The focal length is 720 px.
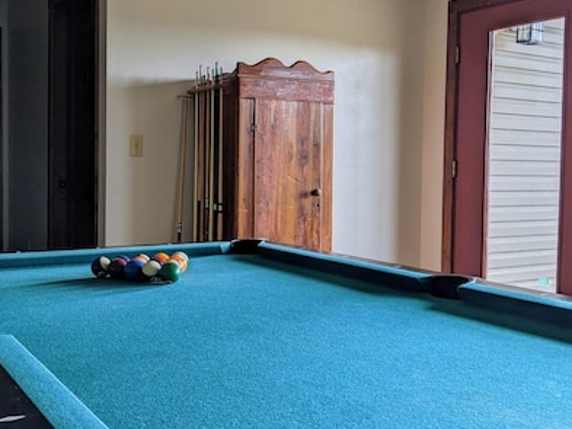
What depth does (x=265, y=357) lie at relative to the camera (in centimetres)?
129

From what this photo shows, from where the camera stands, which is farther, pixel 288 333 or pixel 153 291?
pixel 153 291

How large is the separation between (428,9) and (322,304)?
3461mm

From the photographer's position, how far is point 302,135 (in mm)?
3835

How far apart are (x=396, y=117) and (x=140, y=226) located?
6.05ft

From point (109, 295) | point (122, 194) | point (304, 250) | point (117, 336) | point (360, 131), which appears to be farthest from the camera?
point (360, 131)

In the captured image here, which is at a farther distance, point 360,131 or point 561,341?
point 360,131

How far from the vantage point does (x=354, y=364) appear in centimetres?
125

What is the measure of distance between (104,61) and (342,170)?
157cm

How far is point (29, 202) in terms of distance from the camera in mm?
5224

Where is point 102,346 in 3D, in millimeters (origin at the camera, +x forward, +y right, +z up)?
(1350, -342, -247)

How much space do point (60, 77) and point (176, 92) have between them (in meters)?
1.19

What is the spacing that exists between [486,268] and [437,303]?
282cm

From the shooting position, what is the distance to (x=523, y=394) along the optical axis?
109cm

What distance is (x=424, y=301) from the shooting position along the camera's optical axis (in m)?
1.82

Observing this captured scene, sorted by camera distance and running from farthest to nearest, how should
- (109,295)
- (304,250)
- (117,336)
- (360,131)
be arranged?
(360,131), (304,250), (109,295), (117,336)

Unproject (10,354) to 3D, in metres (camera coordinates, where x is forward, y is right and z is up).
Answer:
(1.07, -0.40, -0.21)

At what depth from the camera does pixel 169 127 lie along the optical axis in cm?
391

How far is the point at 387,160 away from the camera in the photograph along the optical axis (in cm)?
464

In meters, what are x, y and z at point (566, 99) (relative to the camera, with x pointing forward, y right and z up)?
(3.87, 1.53, 0.63)

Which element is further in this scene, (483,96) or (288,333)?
(483,96)

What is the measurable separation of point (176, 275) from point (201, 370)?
901 mm

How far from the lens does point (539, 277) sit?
476 cm
